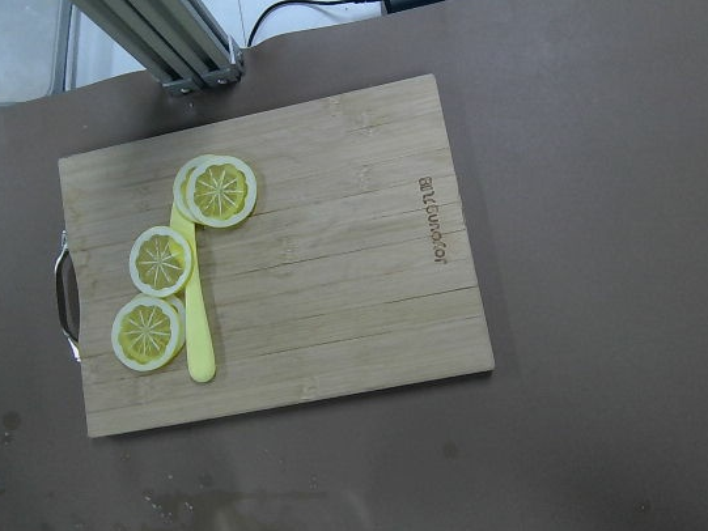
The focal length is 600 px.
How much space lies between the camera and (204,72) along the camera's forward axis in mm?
501

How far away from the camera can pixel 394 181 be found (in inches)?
18.79

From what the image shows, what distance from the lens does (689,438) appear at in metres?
0.439

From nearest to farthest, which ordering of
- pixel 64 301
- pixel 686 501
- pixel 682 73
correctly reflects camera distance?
pixel 686 501 < pixel 682 73 < pixel 64 301

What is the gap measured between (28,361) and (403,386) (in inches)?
12.80

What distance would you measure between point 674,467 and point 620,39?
331 millimetres

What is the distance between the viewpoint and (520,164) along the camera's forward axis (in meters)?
0.480

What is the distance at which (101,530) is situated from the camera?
500 mm

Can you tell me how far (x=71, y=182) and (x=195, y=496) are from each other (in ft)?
0.929

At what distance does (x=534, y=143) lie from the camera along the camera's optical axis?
1.575ft

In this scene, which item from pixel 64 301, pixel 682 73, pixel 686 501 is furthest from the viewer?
pixel 64 301

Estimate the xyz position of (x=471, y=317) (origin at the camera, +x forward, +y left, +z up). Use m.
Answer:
(0.456, -0.089, -0.039)

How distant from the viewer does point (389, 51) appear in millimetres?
505

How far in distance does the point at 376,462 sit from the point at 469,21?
36.6 cm

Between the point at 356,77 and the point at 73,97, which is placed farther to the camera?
the point at 73,97

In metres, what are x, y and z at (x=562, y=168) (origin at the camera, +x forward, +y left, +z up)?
(0.475, -0.164, 0.077)

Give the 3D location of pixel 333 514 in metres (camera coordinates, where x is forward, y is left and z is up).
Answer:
(0.473, 0.016, -0.194)

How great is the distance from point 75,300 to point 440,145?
0.336 metres

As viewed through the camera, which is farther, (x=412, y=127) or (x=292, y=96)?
(x=292, y=96)

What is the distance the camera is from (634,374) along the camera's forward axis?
450mm

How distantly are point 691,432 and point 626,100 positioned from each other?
0.843ft

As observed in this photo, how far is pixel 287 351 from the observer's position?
0.476 m

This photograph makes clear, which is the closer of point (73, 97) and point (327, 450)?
point (327, 450)
